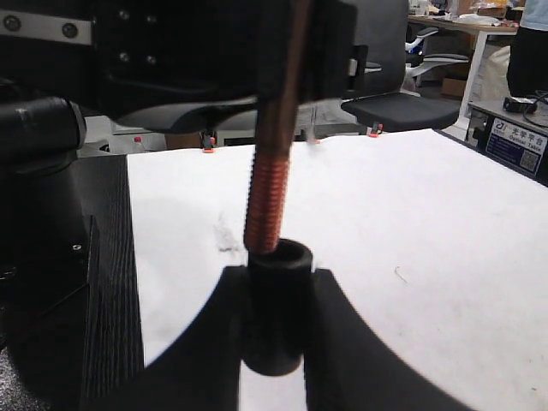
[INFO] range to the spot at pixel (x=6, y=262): 39.2 cm
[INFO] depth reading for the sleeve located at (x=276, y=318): 10.8 cm
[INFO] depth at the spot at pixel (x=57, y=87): 12.8 cm
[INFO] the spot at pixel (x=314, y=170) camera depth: 65.0 cm
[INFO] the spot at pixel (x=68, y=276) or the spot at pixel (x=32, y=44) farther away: the spot at pixel (x=68, y=276)
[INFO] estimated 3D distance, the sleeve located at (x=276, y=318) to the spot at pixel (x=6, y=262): 38.1 cm
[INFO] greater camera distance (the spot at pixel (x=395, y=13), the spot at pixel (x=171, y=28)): the spot at pixel (x=395, y=13)
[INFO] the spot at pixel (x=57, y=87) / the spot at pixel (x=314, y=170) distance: 53.6 cm
